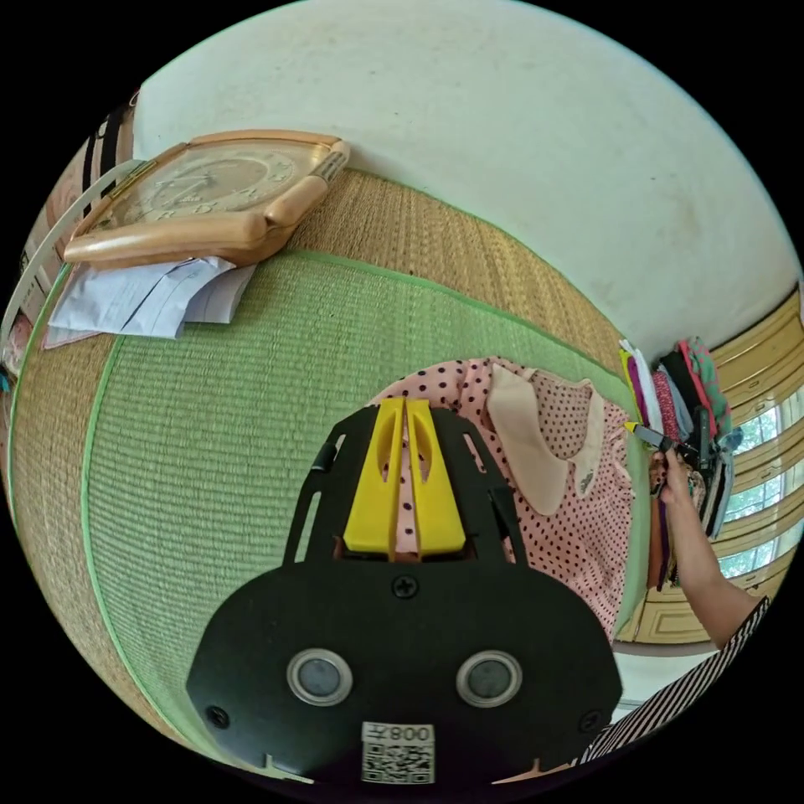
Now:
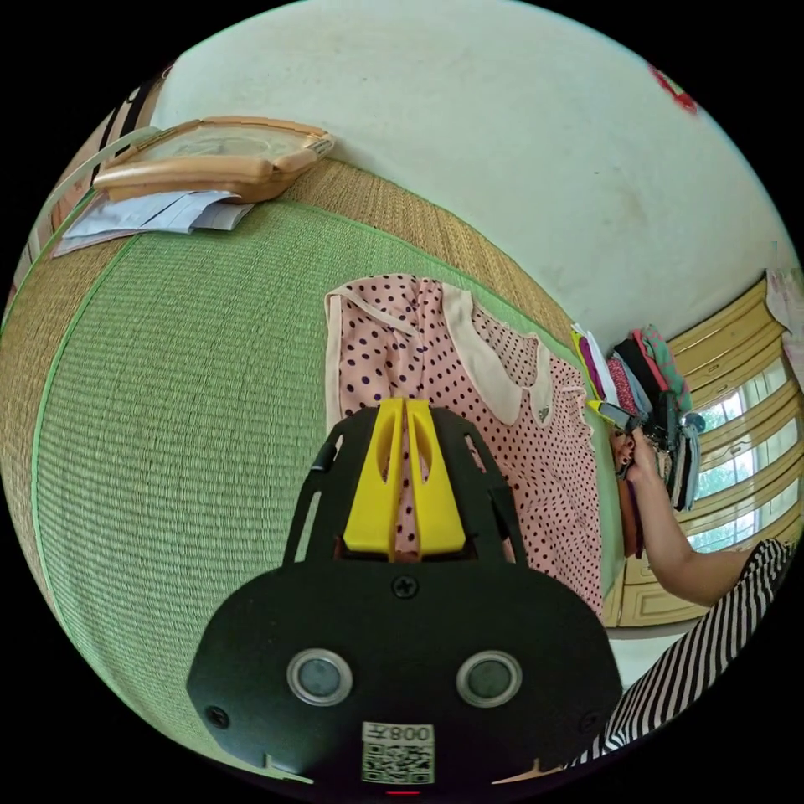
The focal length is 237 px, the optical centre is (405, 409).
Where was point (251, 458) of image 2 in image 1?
hidden
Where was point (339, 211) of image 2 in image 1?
[365, 255]
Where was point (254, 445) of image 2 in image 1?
hidden
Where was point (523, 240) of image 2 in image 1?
[574, 254]
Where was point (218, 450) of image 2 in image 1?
hidden
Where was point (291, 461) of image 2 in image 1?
hidden
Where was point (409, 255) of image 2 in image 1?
[455, 308]
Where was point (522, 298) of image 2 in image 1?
[574, 328]
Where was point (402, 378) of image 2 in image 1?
hidden
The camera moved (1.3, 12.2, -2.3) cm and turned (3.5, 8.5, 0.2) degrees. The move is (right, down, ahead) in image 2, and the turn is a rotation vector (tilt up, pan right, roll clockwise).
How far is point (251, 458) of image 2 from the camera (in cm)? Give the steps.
Match in image 1: hidden, so can't triangulate
Depth by eye: about 13.9 cm
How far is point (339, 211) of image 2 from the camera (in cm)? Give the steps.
Match in image 1: (365, 255)
Lens distortion: too large to triangulate
Depth by eye: about 26.4 cm
